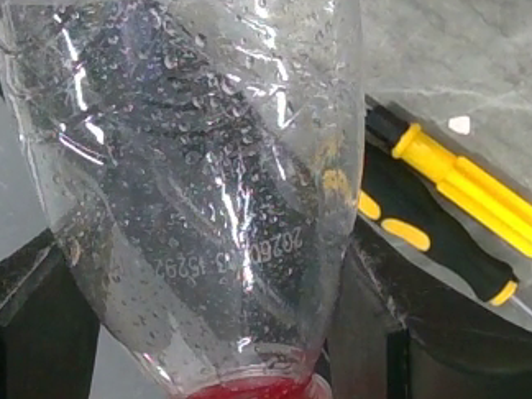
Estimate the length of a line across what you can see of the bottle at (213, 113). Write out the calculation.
True size ≈ 5.2 cm
Edges: (26, 146), (359, 89)
Size in pixels = √((359 - 26)² + (146 - 89)²) = 338 px
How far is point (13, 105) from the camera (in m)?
0.110
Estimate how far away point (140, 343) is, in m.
0.111
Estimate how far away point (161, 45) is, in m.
0.099
